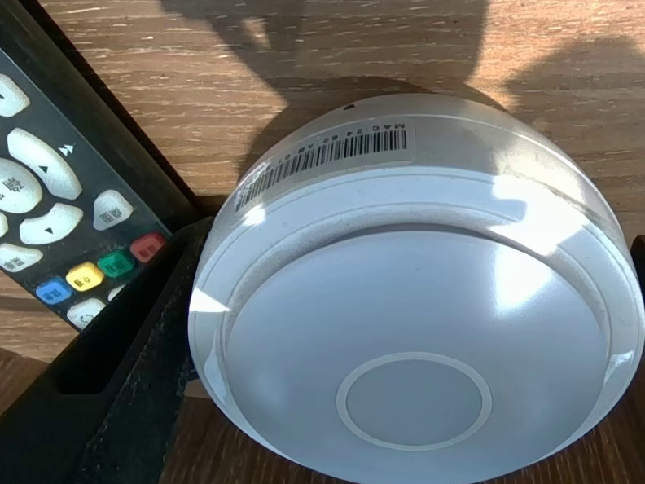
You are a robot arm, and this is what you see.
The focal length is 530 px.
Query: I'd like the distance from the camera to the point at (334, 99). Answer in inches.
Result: Somewhere near 4.8 inches.
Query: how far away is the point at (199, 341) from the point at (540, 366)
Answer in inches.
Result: About 2.3 inches.
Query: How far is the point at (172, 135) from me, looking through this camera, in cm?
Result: Roughly 13.2 centimetres from the viewpoint.
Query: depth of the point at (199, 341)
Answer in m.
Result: It's 0.094 metres away.
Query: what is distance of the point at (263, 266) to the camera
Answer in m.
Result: Roughly 0.083 metres from the viewpoint.
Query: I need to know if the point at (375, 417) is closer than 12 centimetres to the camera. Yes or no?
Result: yes
